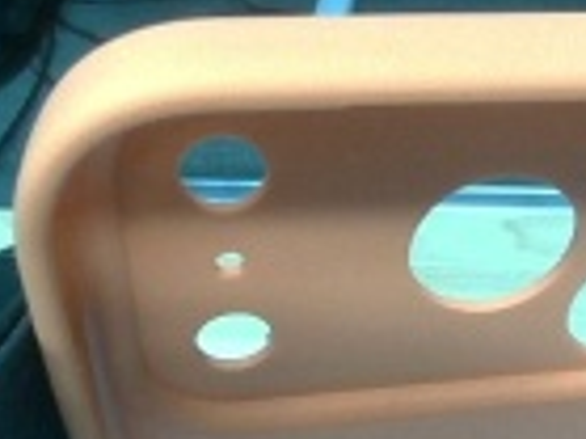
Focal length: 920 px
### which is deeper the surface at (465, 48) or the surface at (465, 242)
Probably the surface at (465, 242).

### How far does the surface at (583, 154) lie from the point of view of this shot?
Estimated at 72 mm.

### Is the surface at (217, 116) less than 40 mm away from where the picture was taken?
nope

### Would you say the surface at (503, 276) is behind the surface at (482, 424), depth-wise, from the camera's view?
yep

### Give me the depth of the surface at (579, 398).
About 85 mm from the camera.

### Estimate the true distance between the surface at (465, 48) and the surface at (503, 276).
It comes to 349 mm.

